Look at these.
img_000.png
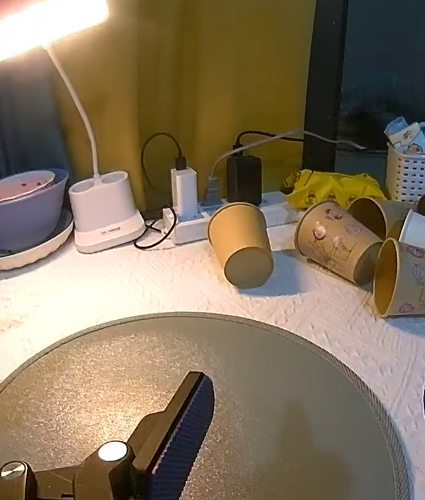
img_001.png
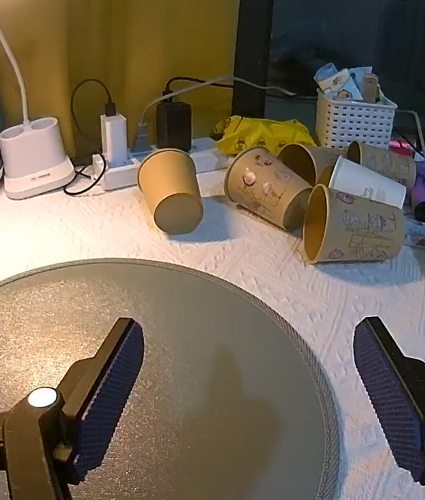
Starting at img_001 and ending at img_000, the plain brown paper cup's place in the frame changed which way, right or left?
right
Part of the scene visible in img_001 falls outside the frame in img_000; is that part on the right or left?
right
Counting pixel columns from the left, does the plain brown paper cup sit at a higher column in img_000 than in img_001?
yes
